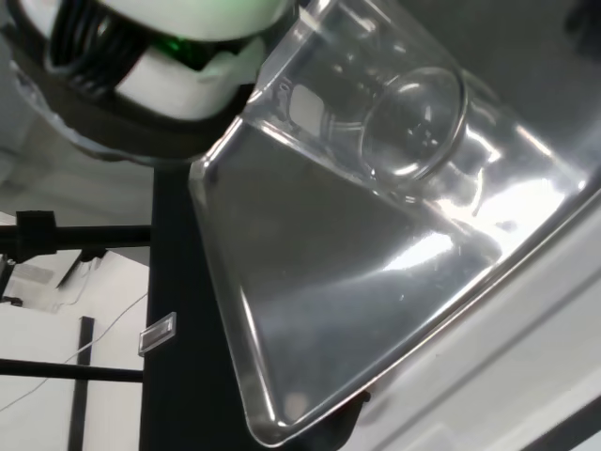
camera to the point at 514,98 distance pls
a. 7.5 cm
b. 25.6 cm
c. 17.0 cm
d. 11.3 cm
c.

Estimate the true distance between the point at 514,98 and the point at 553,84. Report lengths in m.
0.012 m

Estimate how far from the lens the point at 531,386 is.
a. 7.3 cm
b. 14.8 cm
b.

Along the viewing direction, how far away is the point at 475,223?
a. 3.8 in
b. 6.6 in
b.

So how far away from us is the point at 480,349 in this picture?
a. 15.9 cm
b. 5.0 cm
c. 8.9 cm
a.

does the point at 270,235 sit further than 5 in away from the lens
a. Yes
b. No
a.

